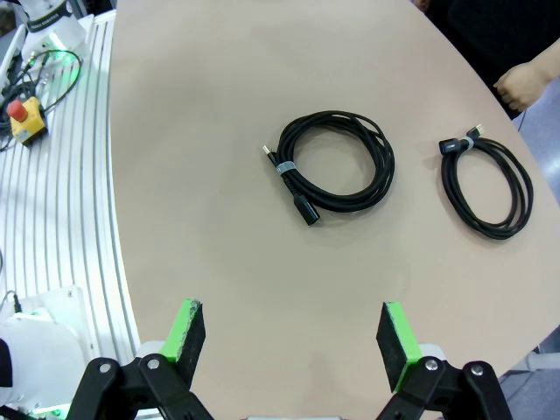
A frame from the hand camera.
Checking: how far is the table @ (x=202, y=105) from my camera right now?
39.5 centimeters

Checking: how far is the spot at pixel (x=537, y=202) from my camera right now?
35.9 centimeters

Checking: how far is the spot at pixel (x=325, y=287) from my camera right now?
31.4 centimeters

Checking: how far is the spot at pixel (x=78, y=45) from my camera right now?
64.8 centimeters

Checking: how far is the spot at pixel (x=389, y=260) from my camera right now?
32.5 centimeters

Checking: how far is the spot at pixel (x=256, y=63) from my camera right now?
42.7 centimeters

